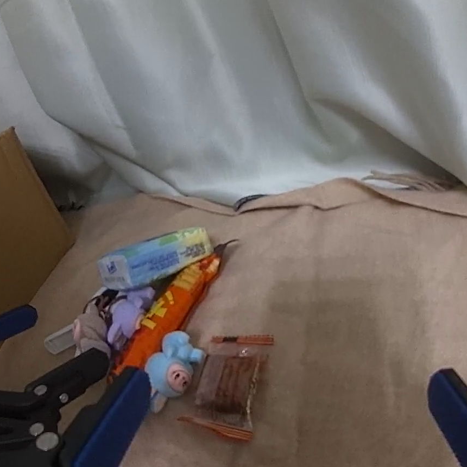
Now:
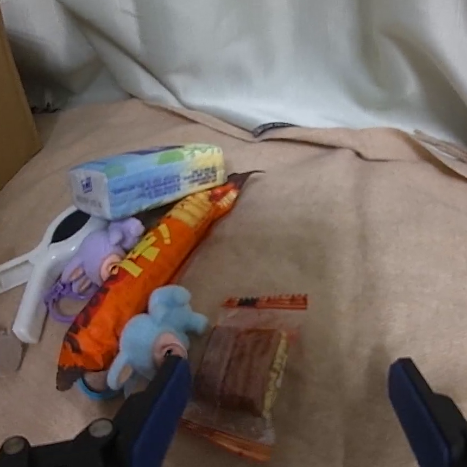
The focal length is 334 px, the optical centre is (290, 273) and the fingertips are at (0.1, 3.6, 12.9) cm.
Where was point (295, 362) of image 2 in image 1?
[263, 373]
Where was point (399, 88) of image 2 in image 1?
[345, 140]
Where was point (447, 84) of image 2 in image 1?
[377, 126]
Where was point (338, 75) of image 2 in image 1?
[296, 141]
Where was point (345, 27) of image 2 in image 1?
[289, 99]
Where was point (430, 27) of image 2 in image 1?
[345, 85]
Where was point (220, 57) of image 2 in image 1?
[199, 149]
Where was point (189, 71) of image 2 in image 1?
[178, 165]
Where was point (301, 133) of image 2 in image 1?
[268, 201]
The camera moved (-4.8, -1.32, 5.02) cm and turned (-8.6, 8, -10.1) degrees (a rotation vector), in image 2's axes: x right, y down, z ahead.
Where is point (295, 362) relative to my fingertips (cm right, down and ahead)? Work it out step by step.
In image 1: (263, 373)
Lens distortion: small
With the camera's turn undone = (263, 373) rotated by (8.6, -8, 10.1) degrees = (204, 312)
Parallax in x = 204 - 295 = -91 px
Pixels from centre = 204 - 290 = -86 px
Depth = (focal length × move right - pixels from centre × move ahead) / parallax = (334 × (-4.8) - (-86) × 5.02) / (-91) = (-1603.2 - (-431.72)) / (-91) = -1171.48 / (-91) = 12.9 cm
Right of the camera = (x - centre x) × depth / focal length = (295 - 290) × 12.9 / 334 = 0.2 cm
Down from the camera = (y - centre y) × depth / focal length = (362 - 273) × 12.9 / 334 = 3.4 cm
Offset = (right, down, depth) - fingertips = (0.2, 3.4, 12.9) - (0.1, 3.6, 12.9) = (0.1, -0.2, 0.0) cm
Would closing now pinch that exact spot? yes
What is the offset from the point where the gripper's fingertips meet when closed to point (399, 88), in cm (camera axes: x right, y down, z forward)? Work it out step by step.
In image 1: (345, 140)
Lens distortion: too large to triangulate
Estimated depth ≈ 21.7 cm
Right of the camera ≈ 8.4 cm
Down from the camera ≈ -14.1 cm
Offset = (right, down, depth) - fingertips = (8.4, -14.1, 21.7) - (0.1, 3.6, 12.9) = (8.3, -17.7, 8.8) cm
Would closing now pinch that exact spot? no
